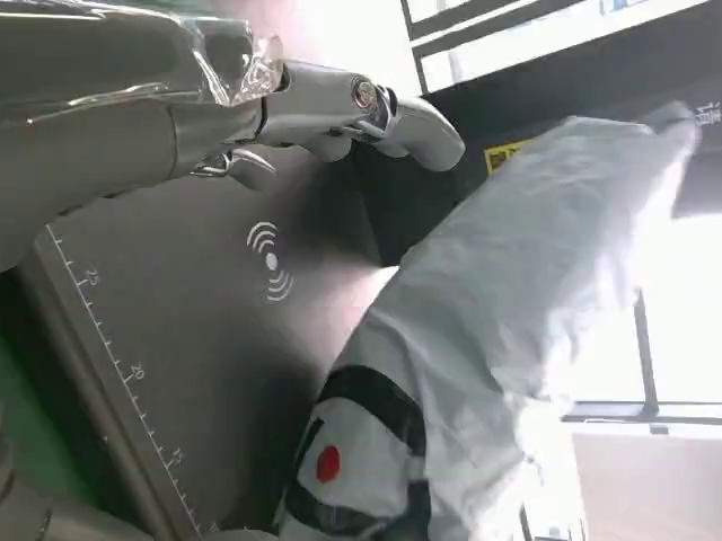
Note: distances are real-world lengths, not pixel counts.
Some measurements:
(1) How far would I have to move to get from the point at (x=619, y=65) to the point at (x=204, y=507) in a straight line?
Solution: 37.5 centimetres.
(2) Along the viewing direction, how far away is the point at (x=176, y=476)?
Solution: 22.7 centimetres.
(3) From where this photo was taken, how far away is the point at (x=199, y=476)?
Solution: 24.0 centimetres.
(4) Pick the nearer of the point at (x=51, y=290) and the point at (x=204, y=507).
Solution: The point at (x=51, y=290).
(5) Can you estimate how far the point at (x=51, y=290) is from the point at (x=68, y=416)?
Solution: 5.8 centimetres.
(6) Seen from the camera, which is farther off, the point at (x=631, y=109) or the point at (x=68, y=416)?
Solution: The point at (x=631, y=109).
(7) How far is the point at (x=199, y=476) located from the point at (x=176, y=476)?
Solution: 1.5 centimetres.
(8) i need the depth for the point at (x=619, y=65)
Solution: 33.3 centimetres.
